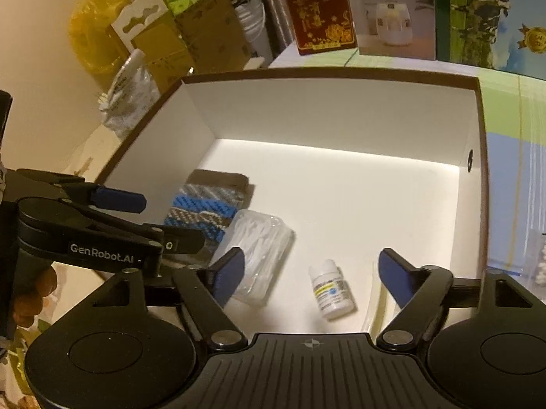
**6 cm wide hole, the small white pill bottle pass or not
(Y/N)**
Y

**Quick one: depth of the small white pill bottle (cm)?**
22.4 cm

